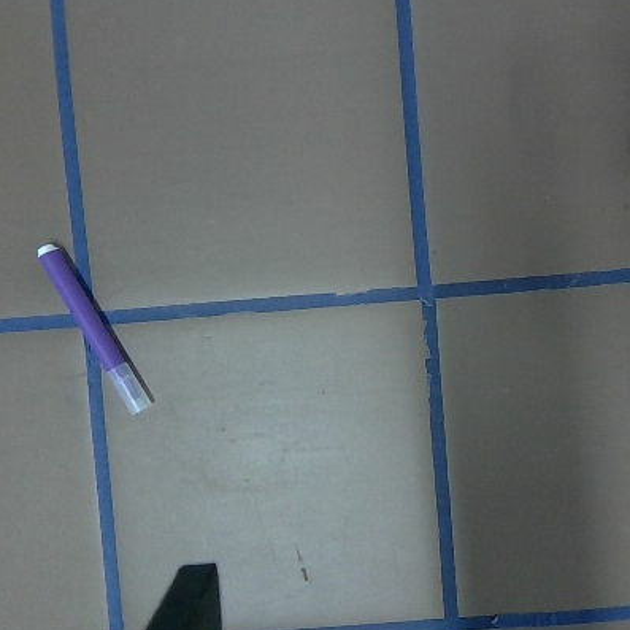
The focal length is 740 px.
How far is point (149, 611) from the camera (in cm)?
53.8
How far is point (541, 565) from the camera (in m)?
0.530
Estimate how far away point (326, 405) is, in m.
0.528
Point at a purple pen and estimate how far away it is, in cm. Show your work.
Position in the image: (91, 327)
Edge pixels: (46, 246), (142, 410)
Apparent size = √((142 − 46)² + (410 − 246)²) = 190 px
True size ≈ 13.4 cm
Distance from the camera = focal length × true size ÷ apparent size = 740 × 13.4 ÷ 190 = 52.2 cm
